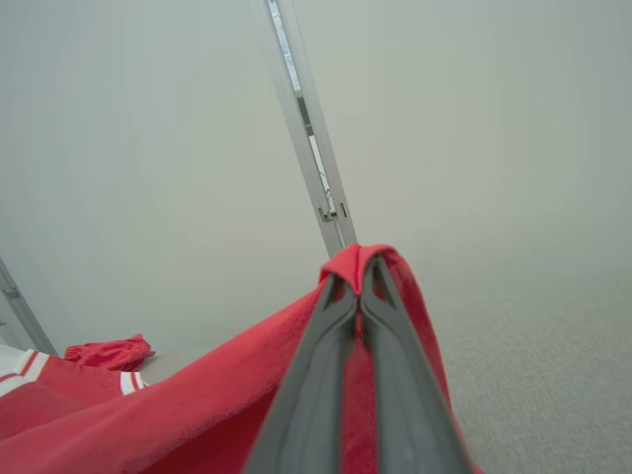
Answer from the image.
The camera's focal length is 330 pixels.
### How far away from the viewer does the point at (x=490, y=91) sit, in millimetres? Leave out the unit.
607

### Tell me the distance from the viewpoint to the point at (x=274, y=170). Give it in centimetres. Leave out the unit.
75.7

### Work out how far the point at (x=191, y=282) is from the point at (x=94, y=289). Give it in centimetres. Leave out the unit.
32.0

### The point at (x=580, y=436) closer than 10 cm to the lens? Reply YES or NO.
NO

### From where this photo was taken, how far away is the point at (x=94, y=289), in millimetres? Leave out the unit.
988

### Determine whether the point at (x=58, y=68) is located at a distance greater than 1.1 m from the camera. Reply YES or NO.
NO

